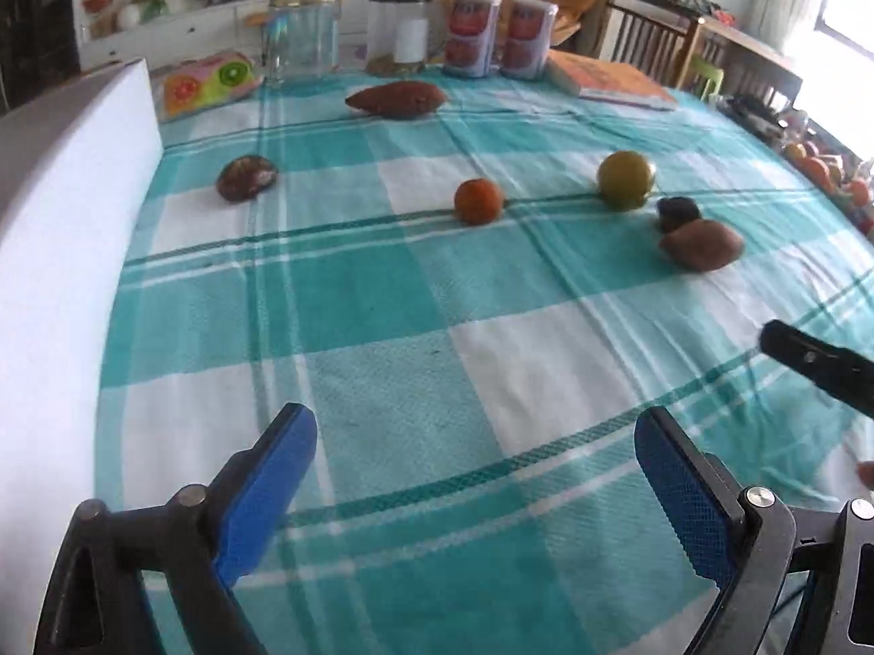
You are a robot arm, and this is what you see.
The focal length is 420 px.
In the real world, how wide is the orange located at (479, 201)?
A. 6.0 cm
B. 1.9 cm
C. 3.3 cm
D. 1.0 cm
C.
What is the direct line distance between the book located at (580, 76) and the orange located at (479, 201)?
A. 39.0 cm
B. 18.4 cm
A.
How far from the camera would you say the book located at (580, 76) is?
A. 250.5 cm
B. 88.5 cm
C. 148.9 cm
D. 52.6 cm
D.
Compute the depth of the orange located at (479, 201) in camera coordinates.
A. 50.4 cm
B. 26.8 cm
B.
